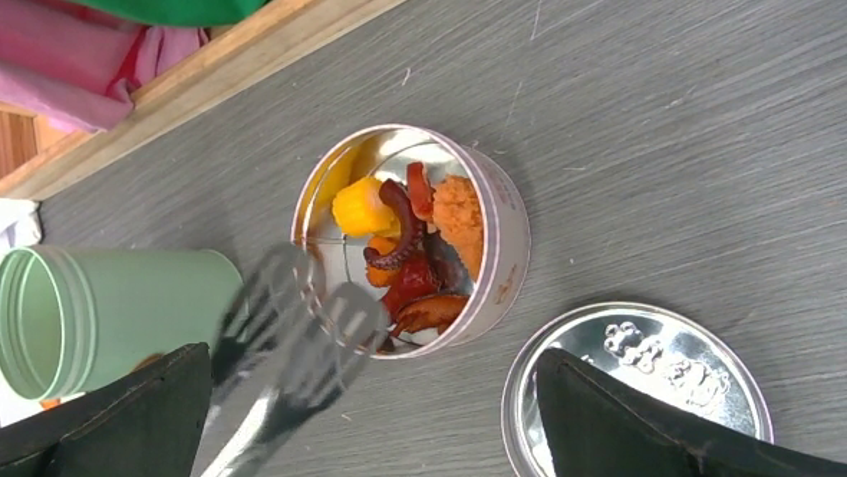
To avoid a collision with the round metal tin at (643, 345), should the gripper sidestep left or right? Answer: left
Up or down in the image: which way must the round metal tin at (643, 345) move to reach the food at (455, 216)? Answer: up
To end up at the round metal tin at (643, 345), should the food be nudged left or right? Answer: right
